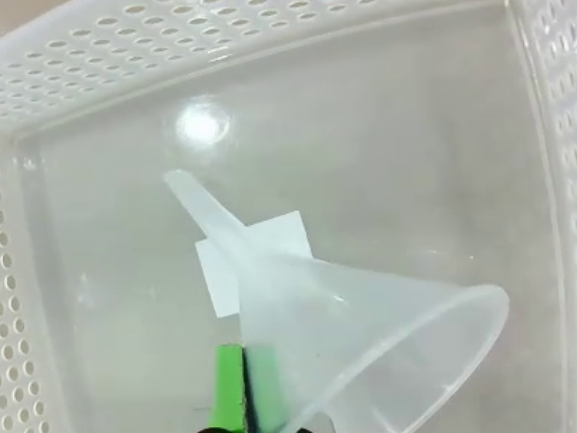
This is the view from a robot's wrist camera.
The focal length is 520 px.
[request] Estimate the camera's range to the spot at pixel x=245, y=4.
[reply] ~17.7 centimetres
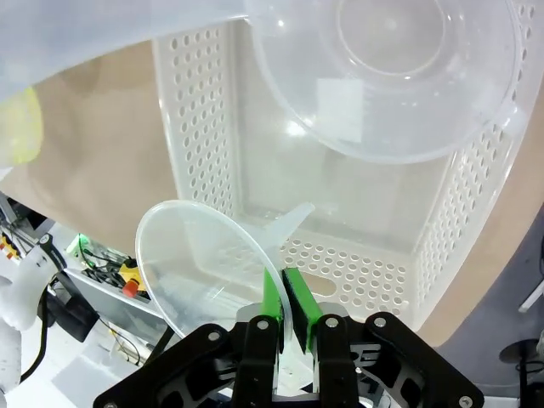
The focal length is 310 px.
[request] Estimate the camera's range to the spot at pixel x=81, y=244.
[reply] ~82.6 centimetres
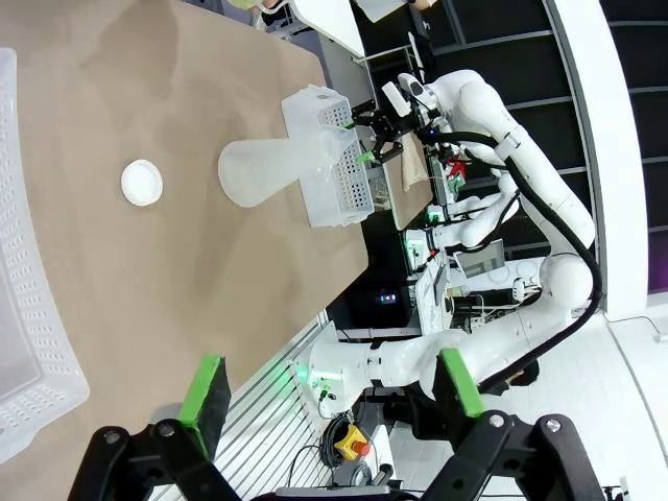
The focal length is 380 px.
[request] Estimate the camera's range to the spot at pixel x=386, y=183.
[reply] ~177.9 centimetres
